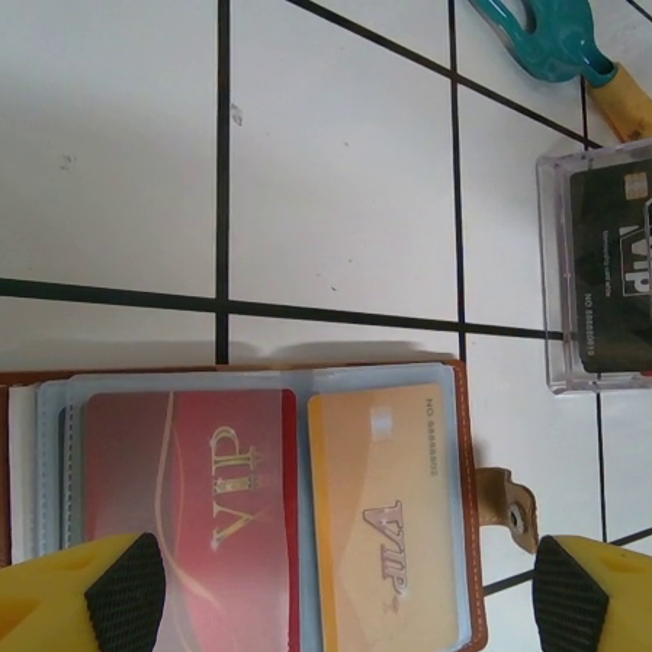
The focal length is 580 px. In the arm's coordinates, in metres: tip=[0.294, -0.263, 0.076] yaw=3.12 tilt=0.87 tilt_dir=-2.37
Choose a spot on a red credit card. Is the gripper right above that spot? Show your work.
Red credit card: pixel (192, 468)
Spot straight below the gripper: (198, 516)
Offset right in the picture ≈ -0.002 m
Offset up in the picture ≈ 0.011 m
Picture right, in the arm's axes = (cos(yaw), sin(yaw)) = (cos(3.12), sin(3.12)) = (-1.000, 0.022)
Picture up, in the arm's axes = (-sin(yaw), cos(yaw)) = (-0.022, -1.000)
Move = offset right × picture right + offset up × picture up = -0.002 × (-1.000, 0.022) + 0.011 × (-0.022, -1.000) = (0.002, -0.011) m
New position = tip + move = (0.294, -0.263) + (0.002, -0.011) = (0.296, -0.274) m
Length of the move = √(0.002² + (-0.011)²) = 0.011 m
Lined up (within 0.02 m)? 0.011 < 0.02, so yes
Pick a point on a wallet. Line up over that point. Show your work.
Wallet: pixel (389, 630)
Spot straight below the gripper: (198, 516)
Offset right in the picture ≈ 0.063 m
Offset up in the picture ≈ -0.040 m
Picture right, in the arm's axes = (cos(yaw), sin(yaw)) = (cos(3.12), sin(3.12)) = (-1.000, 0.022)
Picture up, in the arm's axes = (-sin(yaw), cos(yaw)) = (-0.022, -1.000)
Move = offset right × picture right + offset up × picture up = 0.063 × (-1.000, 0.022) + (-0.040) × (-0.022, -1.000) = (-0.062, 0.041) m
New position = tip + move = (0.294, -0.263) + (-0.062, 0.041) = (0.232, -0.222) m
Length of the move = √((-0.062)² + 0.041²) = 0.074 m
Lined up already (within 0.02 m)? 0.074 ≥ 0.02, so no
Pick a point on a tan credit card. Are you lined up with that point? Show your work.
Tan credit card: pixel (386, 548)
Spot straight below the gripper: (198, 516)
Offset right in the picture ≈ 0.060 m
Offset up in the picture ≈ -0.016 m
Picture right, in the arm's axes = (cos(yaw), sin(yaw)) = (cos(3.12), sin(3.12)) = (-1.000, 0.022)
Picture up, in the arm's axes = (-sin(yaw), cos(yaw)) = (-0.022, -1.000)
Move = offset right × picture right + offset up × picture up = 0.060 × (-1.000, 0.022) + (-0.016) × (-0.022, -1.000) = (-0.060, 0.017) m
New position = tip + move = (0.294, -0.263) + (-0.060, 0.017) = (0.234, -0.246) m
Length of the move = √((-0.060)² + 0.017²) = 0.062 m
Lined up (within 0.02 m)? 0.062 ≥ 0.02, so no
